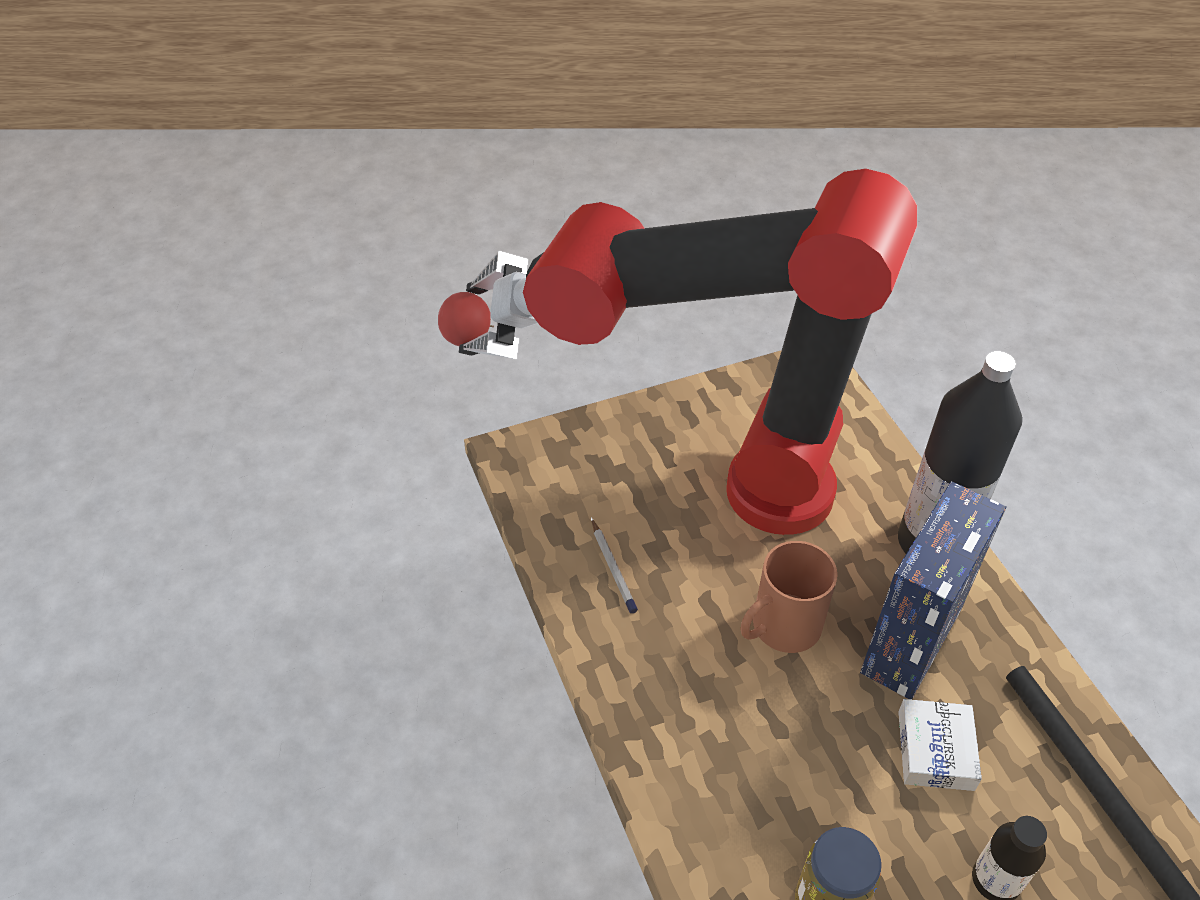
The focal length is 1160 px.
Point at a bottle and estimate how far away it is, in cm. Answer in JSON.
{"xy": [1010, 859], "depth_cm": 108.5}
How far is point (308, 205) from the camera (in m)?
3.33
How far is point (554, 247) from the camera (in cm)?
120.0
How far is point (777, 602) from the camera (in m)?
1.27
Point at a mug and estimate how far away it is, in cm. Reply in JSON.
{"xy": [784, 612], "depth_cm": 127.6}
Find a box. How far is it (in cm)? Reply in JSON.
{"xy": [939, 745], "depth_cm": 122.5}
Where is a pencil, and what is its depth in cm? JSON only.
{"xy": [614, 569], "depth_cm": 139.5}
